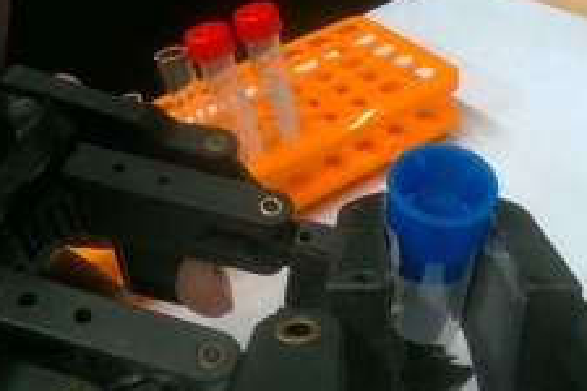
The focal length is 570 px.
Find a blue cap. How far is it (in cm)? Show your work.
Location: (444, 188)
Edge pixels: (442, 144), (442, 264)
Size in the image = 264 − 144 = 120 px
Actual size ≈ 1.6 cm
Distance from the camera = focal length × actual size ÷ size in the image = 570 × 1.6 ÷ 120 = 7.6 cm
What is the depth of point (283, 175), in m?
0.302
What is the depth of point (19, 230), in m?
0.117
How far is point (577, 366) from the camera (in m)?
0.066
